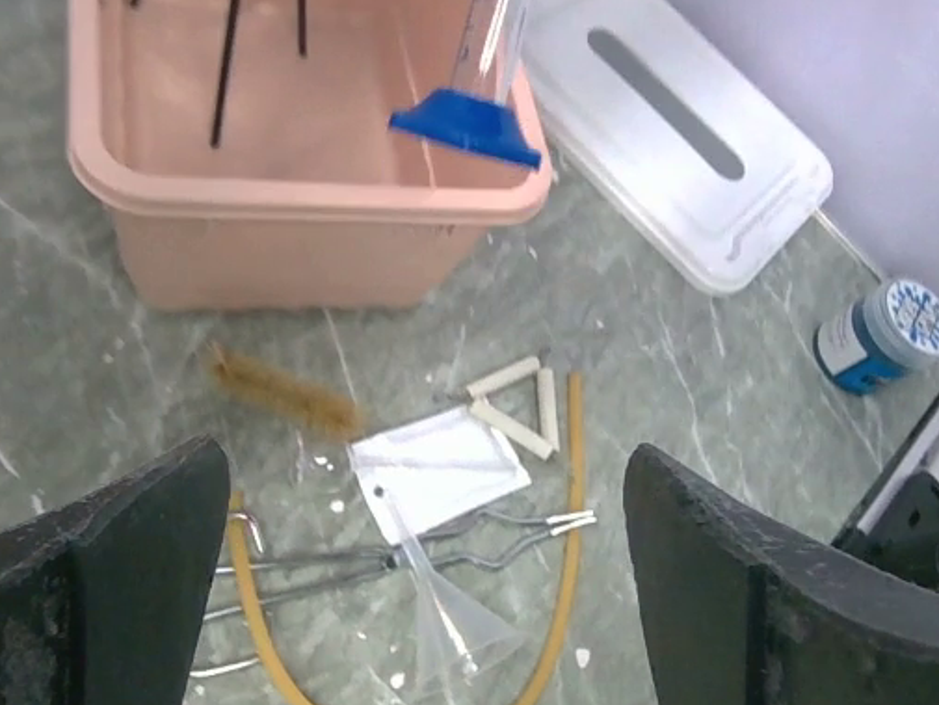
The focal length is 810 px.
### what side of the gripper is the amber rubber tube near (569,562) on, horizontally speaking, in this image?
right

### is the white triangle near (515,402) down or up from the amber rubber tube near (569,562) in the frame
up

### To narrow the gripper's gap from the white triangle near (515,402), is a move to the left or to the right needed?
right

